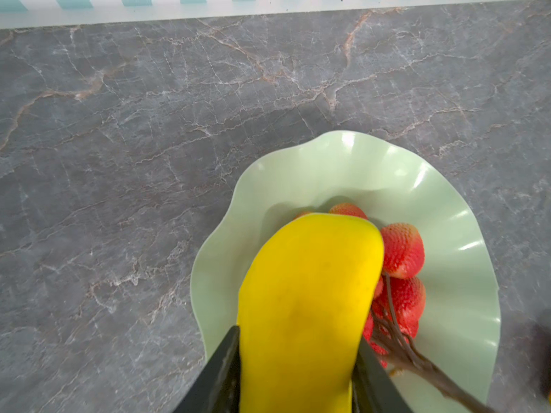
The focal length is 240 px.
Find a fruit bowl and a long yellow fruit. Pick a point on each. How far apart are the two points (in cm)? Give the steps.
Fruit bowl: at (345, 167), depth ≈ 20.0 cm
Long yellow fruit: at (291, 374), depth ≈ 7.0 cm
Offset in the image plane ≈ 9.0 cm
Depth offset = 20.0 − 7.0 = 13.0 cm
Total distance = √(offset in the image plane² + depth offset²) = √(9.0² + 13.0²) = 15.8 cm
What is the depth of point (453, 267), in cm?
20.6
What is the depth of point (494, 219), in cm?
27.4
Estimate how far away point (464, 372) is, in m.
0.182
